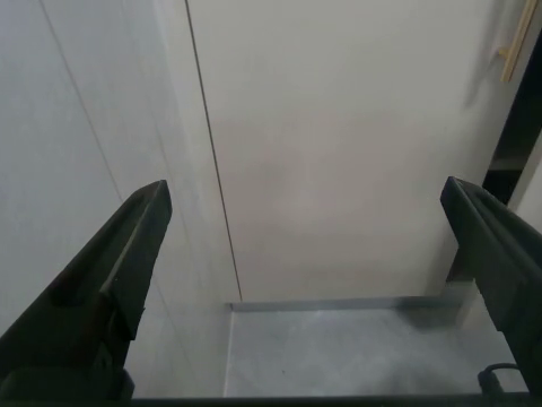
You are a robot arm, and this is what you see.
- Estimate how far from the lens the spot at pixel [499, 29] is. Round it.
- about 43 cm
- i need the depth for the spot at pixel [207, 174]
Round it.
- about 55 cm
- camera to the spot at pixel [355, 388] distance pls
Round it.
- about 69 cm
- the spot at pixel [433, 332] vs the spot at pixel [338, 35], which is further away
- the spot at pixel [433, 332]
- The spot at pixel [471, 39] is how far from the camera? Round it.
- about 44 cm
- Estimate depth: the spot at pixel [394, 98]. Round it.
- about 48 cm
